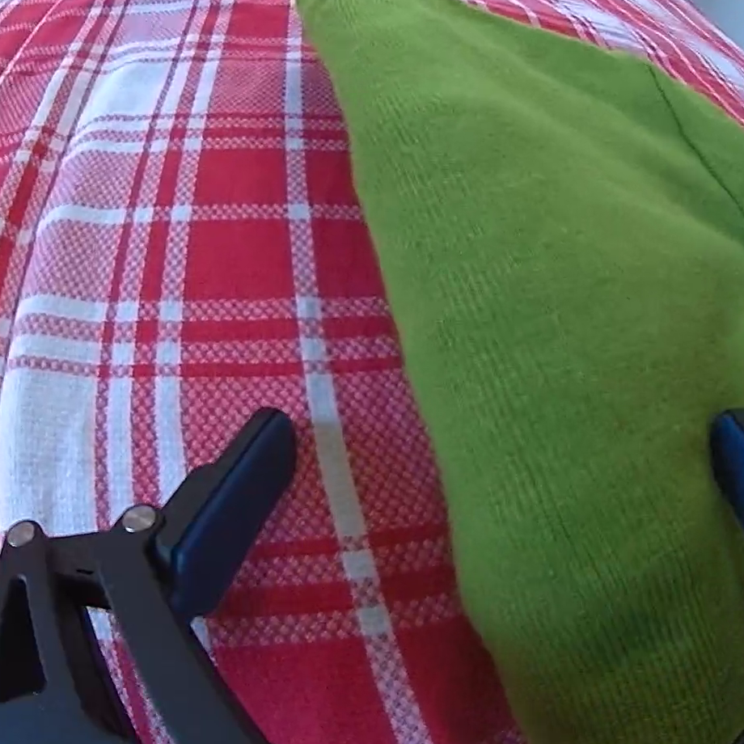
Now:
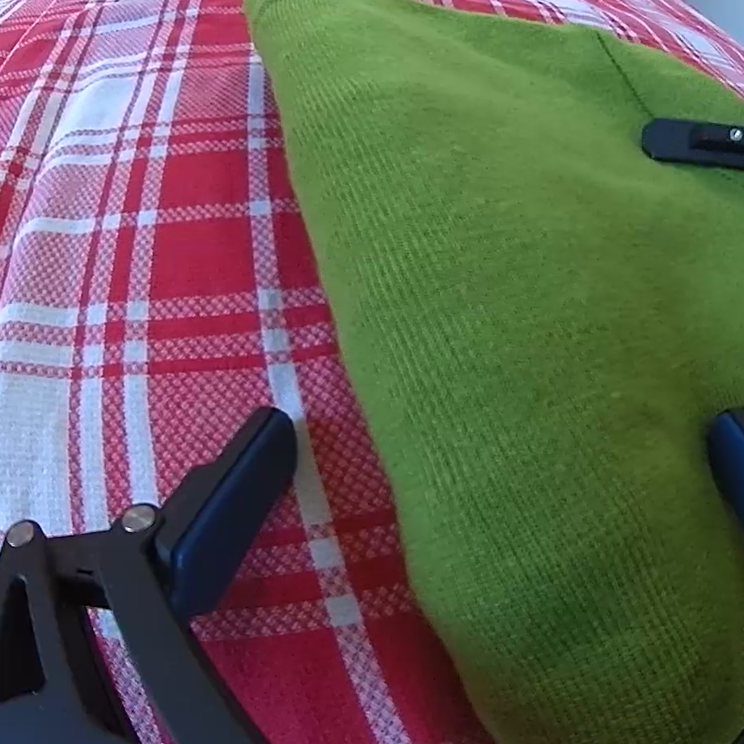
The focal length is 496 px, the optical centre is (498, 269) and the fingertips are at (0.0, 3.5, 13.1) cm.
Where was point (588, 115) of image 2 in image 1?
[637, 143]
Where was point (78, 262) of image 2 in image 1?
[107, 254]
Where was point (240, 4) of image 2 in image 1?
out of view
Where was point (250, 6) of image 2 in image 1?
out of view
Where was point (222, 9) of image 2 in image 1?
out of view
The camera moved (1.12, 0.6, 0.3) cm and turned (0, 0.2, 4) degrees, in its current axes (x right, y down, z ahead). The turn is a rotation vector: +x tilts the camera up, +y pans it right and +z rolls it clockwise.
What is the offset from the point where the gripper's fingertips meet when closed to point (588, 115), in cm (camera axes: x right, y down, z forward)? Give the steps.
In image 1: (637, 143)
Lens distortion: too large to triangulate
Depth by eye ≈ 18.5 cm
Right of the camera ≈ 3.5 cm
Down from the camera ≈ -6.0 cm
From the fingertips = (right, down, depth) - fingertips = (3.5, -6.0, 18.5) - (0.0, 3.5, 13.1) = (3.5, -9.5, 5.4) cm
If I closed now, would that point be between the fingertips? no
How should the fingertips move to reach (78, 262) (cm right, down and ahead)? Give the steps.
In image 1: (107, 254)
Lens distortion: too large to triangulate
Depth by eye ≈ 11.2 cm
Right of the camera ≈ -13.0 cm
Down from the camera ≈ -0.2 cm
From the fingertips = (right, down, depth) - fingertips = (-13.0, -0.2, 11.2) - (0.0, 3.5, 13.1) = (-13.0, -3.7, -1.9) cm
If I closed now, would that point be between the fingertips? no
